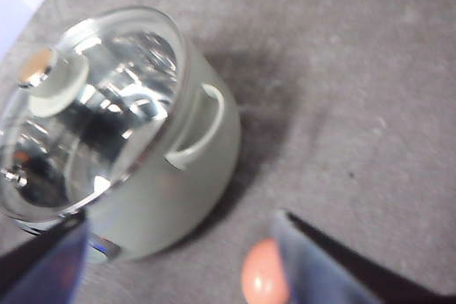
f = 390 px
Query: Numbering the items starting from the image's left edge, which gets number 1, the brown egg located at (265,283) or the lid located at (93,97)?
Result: the lid
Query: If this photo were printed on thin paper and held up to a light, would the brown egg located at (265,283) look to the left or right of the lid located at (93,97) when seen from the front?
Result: right
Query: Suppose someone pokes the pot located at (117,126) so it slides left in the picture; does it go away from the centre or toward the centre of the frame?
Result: away from the centre
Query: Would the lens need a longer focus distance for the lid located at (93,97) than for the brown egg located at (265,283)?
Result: yes
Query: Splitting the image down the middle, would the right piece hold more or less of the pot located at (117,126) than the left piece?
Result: less
